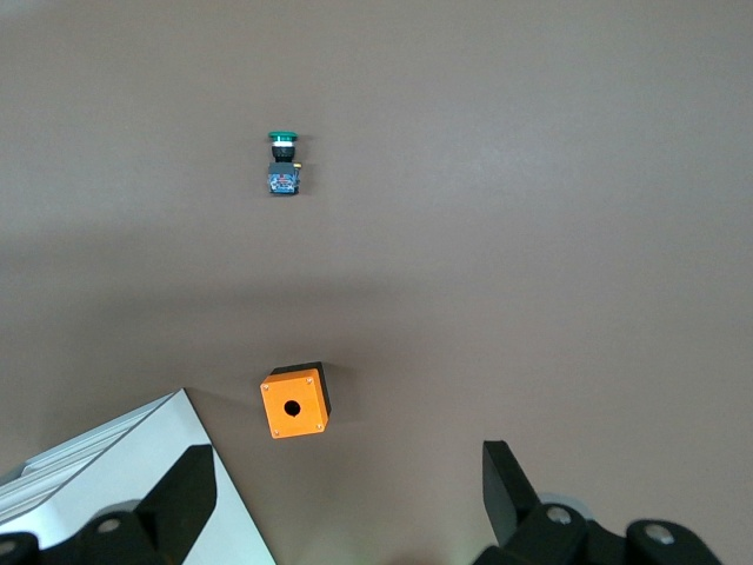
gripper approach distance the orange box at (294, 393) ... 0.417 m
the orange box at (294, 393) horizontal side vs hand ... Left
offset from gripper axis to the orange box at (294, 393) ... Left 0.095 m, then down 0.132 m
